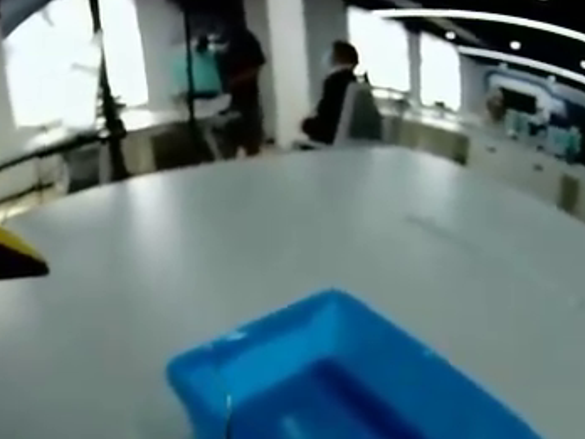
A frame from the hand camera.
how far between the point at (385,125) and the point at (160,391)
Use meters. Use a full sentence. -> Measured in 3D, the distance from the point at (385,125) to the point at (160,391) is 1.772 meters.
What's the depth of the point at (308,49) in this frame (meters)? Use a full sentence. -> The camera sees the point at (308,49) at a depth of 3.367 meters.
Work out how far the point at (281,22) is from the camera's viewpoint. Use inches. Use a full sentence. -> From the viewpoint of this photo, the point at (281,22) is 138.2 inches away.
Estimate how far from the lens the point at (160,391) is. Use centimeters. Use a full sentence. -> The range from the camera to the point at (160,391) is 20.1 centimeters.
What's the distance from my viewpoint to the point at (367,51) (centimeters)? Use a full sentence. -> In this image, the depth of the point at (367,51) is roughly 456.4 centimeters.
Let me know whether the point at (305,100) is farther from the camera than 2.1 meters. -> Yes
